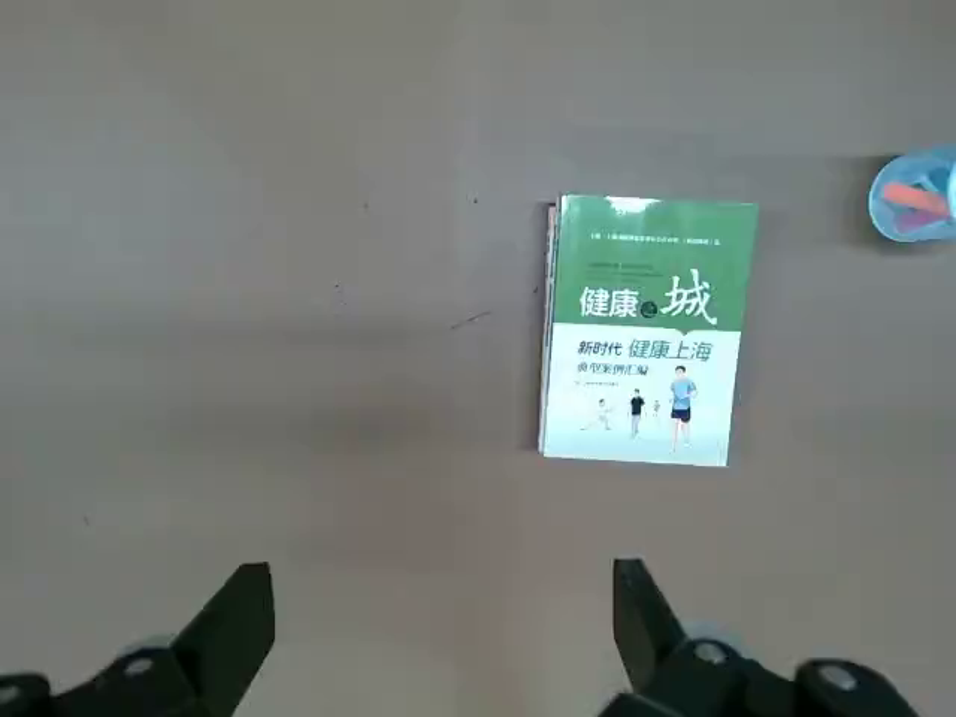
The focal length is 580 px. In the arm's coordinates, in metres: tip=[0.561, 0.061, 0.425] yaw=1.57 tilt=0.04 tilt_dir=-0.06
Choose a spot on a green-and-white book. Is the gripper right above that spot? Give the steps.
Green-and-white book: at (649, 333)
Spot straight below the gripper: (473, 351)
Error right in the picture ≈ 0.160 m
Error up in the picture ≈ 0.021 m
Picture right, in the arm's axes = (cos(yaw), sin(yaw)) = (cos(1.57), sin(1.57)) = (0.001, 1.000)
Picture up, in the arm's axes = (-sin(yaw), cos(yaw)) = (-1.000, 0.001)
Move = error right × picture right + error up × picture up = 0.160 × (0.001, 1.000) + 0.021 × (-1.000, 0.001) = (-0.021, 0.160) m
Goal = tip + move = (0.561, 0.061) + (-0.021, 0.160) = (0.540, 0.221) m
Length of the move = √((-0.021)² + 0.160²) = 0.161 m
Lined up (within 0.02 m)? 0.161 ≥ 0.02, so no
